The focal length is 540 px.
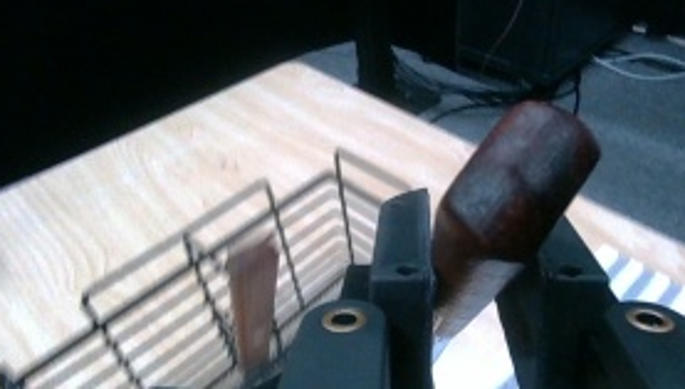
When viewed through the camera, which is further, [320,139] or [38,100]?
[38,100]

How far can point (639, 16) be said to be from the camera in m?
2.049

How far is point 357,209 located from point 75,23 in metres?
0.571

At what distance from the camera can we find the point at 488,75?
6.000 feet

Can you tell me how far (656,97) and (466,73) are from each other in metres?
0.651

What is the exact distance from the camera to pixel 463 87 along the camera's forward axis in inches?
72.78

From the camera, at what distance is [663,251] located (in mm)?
426

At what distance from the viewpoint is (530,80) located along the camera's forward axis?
171.9 cm

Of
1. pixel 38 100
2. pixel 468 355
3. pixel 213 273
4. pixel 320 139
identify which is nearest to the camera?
pixel 468 355

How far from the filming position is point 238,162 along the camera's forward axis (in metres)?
0.604

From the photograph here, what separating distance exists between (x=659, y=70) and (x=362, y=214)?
179.5 cm

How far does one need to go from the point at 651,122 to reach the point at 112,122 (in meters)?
1.499

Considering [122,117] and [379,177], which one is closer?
[379,177]

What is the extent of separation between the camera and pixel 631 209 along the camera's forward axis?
1314mm

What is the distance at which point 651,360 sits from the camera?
5.8 centimetres

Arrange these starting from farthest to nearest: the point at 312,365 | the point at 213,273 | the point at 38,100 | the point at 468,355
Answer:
1. the point at 38,100
2. the point at 213,273
3. the point at 468,355
4. the point at 312,365

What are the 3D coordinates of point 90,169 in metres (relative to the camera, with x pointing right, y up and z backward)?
(-0.271, 0.026, -0.625)

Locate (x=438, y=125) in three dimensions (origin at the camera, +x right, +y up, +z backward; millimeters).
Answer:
(314, 223, -1721)

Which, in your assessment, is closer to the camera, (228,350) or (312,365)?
(312,365)

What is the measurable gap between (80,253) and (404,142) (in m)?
0.335

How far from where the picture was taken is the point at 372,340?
6.7 centimetres

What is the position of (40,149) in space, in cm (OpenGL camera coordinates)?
(-44.8, 6.6, -87.2)

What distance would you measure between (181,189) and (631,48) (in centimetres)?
198.3
